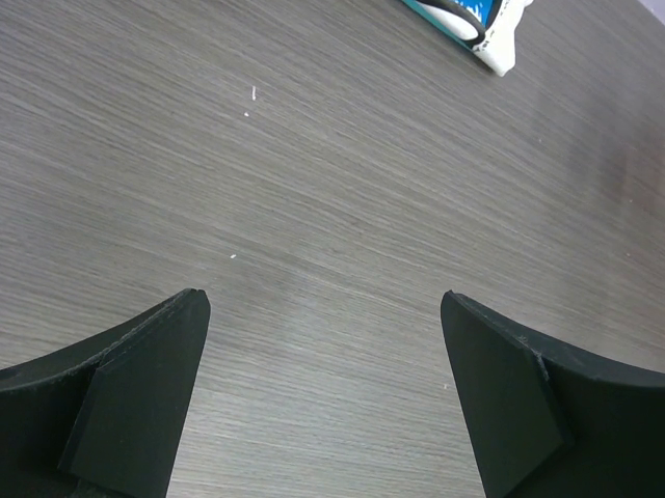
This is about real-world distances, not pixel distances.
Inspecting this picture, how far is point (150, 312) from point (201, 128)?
192 mm

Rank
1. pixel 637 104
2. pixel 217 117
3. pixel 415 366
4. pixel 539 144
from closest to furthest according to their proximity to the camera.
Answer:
pixel 217 117, pixel 415 366, pixel 539 144, pixel 637 104

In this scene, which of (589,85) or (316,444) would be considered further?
(589,85)

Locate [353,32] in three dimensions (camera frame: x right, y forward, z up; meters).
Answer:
(0.017, 0.331, 0.179)

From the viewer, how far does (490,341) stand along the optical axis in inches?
4.09

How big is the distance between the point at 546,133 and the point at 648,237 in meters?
0.194

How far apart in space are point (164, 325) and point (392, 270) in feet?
0.770

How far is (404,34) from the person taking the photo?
35.3cm

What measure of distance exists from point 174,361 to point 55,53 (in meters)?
0.231

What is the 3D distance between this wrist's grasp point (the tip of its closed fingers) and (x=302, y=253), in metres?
0.148

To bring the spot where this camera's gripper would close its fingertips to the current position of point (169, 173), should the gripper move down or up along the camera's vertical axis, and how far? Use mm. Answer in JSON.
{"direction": "up", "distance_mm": 68}

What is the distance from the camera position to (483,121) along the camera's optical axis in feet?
1.253

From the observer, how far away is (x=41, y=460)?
0.210 ft

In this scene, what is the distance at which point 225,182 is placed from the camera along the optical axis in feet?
0.910

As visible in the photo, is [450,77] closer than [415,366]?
No

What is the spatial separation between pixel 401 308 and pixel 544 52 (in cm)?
32.5

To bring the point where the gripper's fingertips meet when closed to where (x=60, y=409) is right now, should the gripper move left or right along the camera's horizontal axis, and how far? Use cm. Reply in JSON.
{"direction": "left", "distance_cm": 4.2}

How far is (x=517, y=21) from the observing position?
37.9 centimetres

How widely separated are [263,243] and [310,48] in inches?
6.20

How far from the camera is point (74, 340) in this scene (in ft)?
0.763

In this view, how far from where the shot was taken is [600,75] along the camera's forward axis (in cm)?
46.5

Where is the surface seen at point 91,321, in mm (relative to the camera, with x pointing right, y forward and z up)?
(-142, 237, -41)

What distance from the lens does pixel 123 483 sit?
0.290 ft

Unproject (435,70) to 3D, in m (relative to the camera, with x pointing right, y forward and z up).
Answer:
(0.092, 0.364, 0.163)

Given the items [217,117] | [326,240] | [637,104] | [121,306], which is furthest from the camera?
[637,104]

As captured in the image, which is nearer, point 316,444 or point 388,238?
point 316,444

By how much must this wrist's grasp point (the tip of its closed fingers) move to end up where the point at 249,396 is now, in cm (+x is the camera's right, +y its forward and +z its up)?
(-5.2, 12.1, -7.9)
